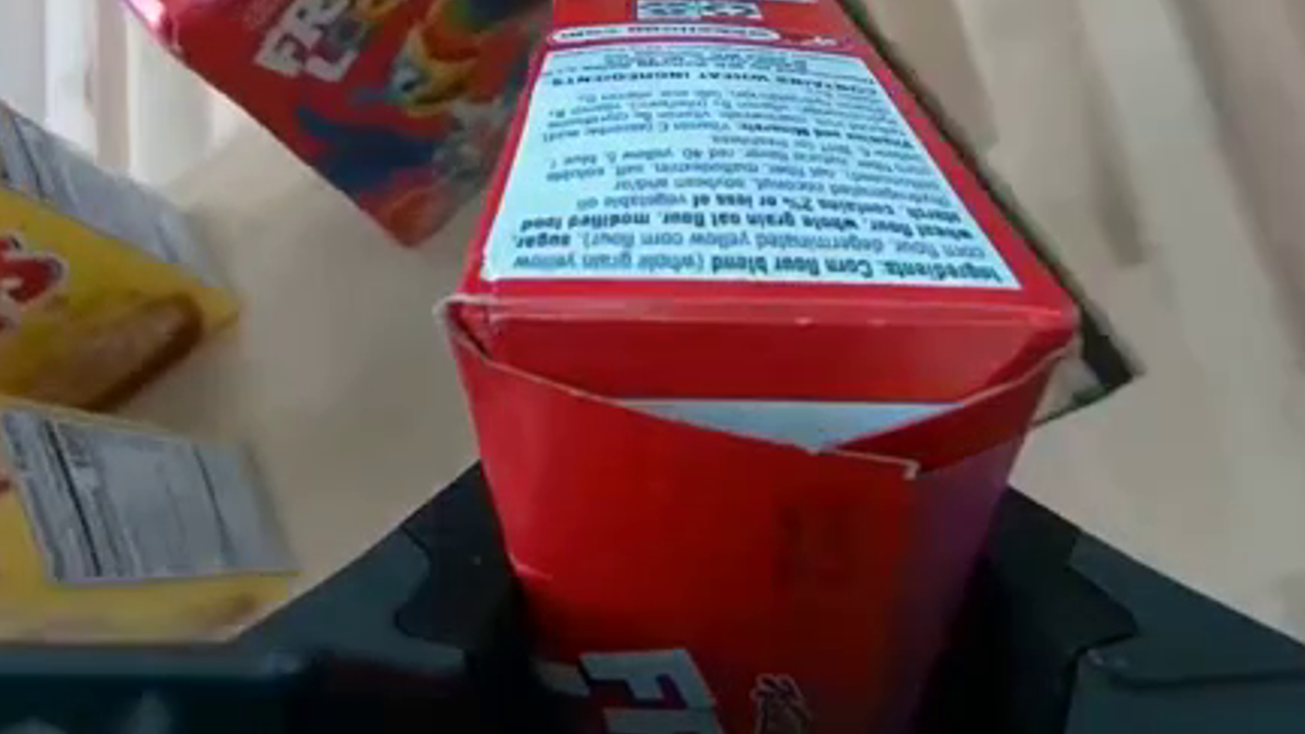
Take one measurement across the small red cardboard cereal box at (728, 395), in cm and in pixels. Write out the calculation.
Real span ~ 3.8 cm
Opposite edges: (452, 299), (1005, 492)
Span in pixels = sqrt((1005 - 452)**2 + (492 - 299)**2) = 586 px
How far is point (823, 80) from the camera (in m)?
0.088
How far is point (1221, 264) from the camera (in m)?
0.403
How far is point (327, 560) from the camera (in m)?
0.264
